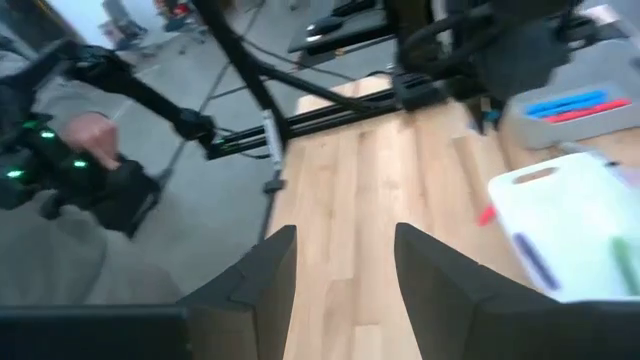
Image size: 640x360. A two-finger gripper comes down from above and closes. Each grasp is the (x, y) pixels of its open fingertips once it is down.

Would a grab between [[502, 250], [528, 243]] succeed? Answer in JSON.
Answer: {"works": true}

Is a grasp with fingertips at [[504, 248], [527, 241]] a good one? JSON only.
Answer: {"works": true}

